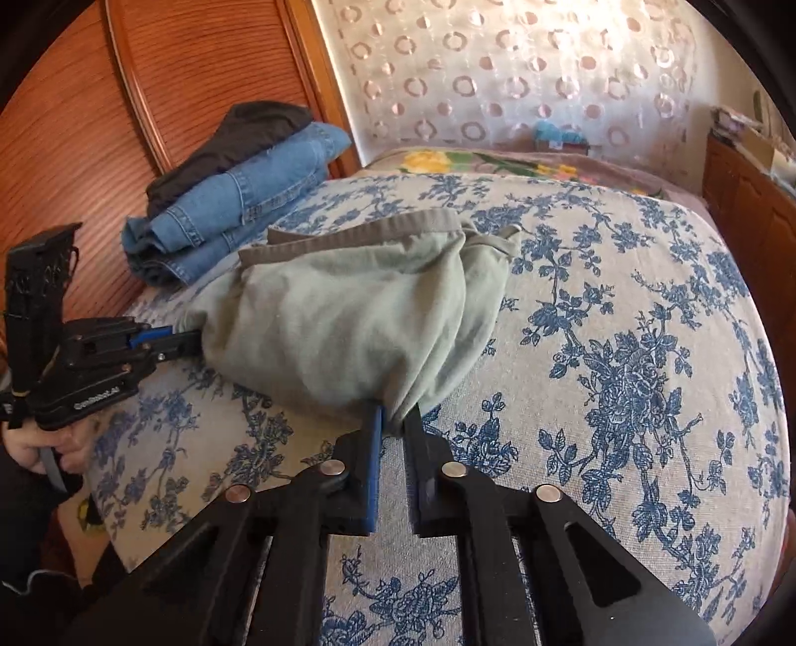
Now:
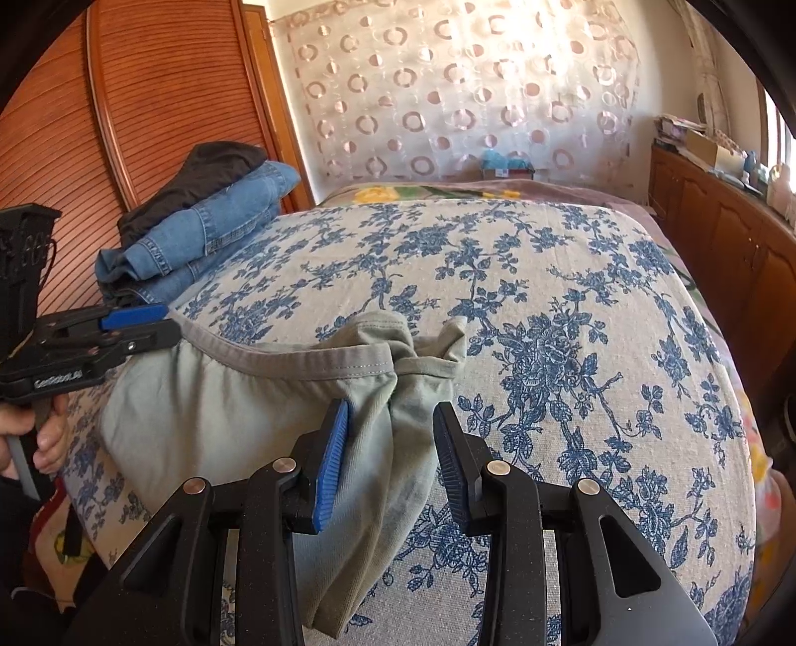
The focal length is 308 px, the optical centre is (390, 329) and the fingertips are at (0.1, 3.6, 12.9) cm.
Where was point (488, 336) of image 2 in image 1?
[574, 354]
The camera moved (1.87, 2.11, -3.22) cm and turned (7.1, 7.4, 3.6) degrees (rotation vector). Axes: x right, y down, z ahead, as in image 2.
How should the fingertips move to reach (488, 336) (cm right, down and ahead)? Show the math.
Same point in image 1: (574, 354)
Lens distortion: large, but it has little effect on this depth
Corrected for the turn = (574, 354) rotated by (-7.1, -7.4, -3.6) degrees = (528, 380)
Shift in y = 380 − 336 = 44 px
Pixels from centre = 380 − 329 = 51 px
Depth = (focal length × move down − pixels from centre × move ahead) ÷ shift = (308 × 2.11 − 51 × (-3.22)) ÷ 44 = (649.88 − (-164.22)) ÷ 44 = 814.1 ÷ 44 = 18.5 cm
Right of the camera ≈ 6.2 cm
Down from the camera ≈ 0.4 cm
Offset = (right, down, depth) − fingertips = (6.2, 0.4, 18.5) − (0.1, 3.6, 12.9) = (6.1, -3.2, 5.6) cm
If I closed now, would that point be between the fingertips? no
